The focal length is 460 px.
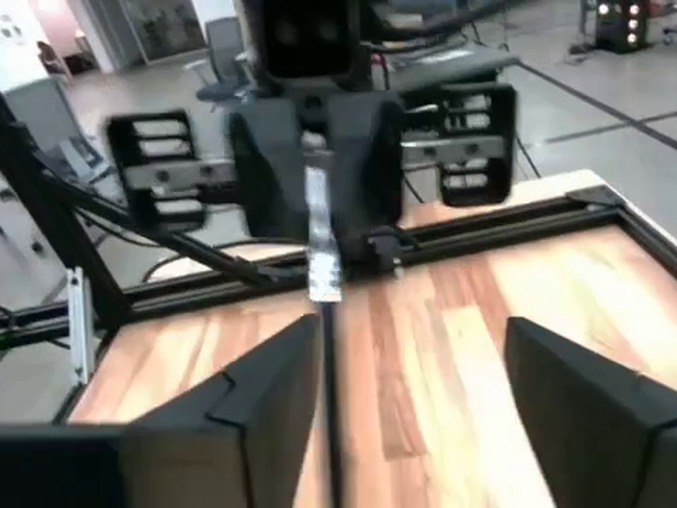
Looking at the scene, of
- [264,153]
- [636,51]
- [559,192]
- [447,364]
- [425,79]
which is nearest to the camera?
[264,153]

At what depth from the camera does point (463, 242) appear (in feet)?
2.098

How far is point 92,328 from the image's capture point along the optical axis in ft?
2.115

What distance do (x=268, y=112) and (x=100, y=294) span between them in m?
0.570

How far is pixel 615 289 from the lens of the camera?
508mm

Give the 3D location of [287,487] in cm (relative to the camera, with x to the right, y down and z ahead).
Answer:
(-0.9, 4.1, 8.2)

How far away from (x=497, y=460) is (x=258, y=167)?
329 millimetres

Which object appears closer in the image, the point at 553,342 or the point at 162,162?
the point at 553,342

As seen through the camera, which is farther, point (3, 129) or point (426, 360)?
point (3, 129)

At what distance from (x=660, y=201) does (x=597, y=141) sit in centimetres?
79.2

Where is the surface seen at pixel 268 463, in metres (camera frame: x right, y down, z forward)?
(-0.011, 0.032, 0.071)

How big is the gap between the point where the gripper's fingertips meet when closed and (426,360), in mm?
403

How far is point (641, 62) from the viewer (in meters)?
3.712

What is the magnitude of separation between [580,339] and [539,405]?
0.440 meters

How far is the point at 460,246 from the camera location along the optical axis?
0.634 m

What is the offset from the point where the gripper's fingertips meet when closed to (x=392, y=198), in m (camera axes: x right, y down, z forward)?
(0.005, -0.043, 0.089)

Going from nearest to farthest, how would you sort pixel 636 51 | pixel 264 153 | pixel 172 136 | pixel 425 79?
pixel 264 153 < pixel 172 136 < pixel 425 79 < pixel 636 51

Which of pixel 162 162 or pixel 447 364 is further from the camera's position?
pixel 447 364

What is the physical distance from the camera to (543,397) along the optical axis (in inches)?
3.26

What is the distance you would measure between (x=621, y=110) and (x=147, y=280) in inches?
131.66

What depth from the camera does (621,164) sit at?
244.3 cm

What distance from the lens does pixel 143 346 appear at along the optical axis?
0.636m

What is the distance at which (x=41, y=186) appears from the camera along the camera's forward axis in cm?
57.0

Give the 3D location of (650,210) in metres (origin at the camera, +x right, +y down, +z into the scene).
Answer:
(1.464, -0.202, 2.037)

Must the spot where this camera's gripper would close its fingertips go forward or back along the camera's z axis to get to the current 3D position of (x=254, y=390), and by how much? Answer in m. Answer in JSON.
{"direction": "back", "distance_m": 0.038}

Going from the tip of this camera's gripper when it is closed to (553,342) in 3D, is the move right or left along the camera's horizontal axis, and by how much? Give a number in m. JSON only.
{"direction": "right", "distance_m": 0.023}

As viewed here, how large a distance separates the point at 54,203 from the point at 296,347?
606mm
